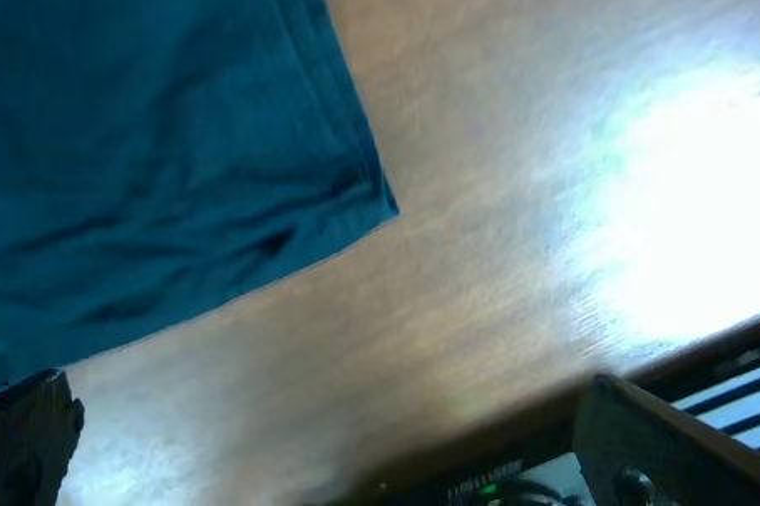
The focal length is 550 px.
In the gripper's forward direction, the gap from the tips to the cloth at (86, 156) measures 19 cm.
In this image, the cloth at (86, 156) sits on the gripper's left.
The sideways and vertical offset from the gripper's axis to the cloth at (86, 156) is 12 cm left and 2 cm down.
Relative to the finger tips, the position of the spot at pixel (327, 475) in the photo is lower.
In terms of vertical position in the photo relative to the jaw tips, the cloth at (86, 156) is further up.
